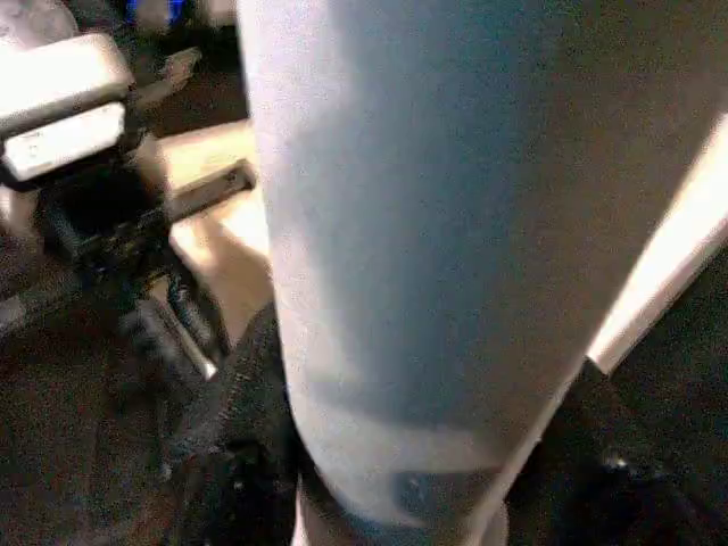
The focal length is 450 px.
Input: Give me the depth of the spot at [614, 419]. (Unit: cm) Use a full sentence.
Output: The spot at [614, 419] is at a depth of 7.2 cm.
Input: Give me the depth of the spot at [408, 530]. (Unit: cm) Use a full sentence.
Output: The spot at [408, 530] is at a depth of 8.0 cm.
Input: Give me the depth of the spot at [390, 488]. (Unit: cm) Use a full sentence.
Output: The spot at [390, 488] is at a depth of 7.3 cm.
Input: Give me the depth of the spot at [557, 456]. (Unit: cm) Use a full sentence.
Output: The spot at [557, 456] is at a depth of 7.4 cm.
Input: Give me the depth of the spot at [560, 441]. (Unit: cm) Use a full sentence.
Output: The spot at [560, 441] is at a depth of 7.4 cm.
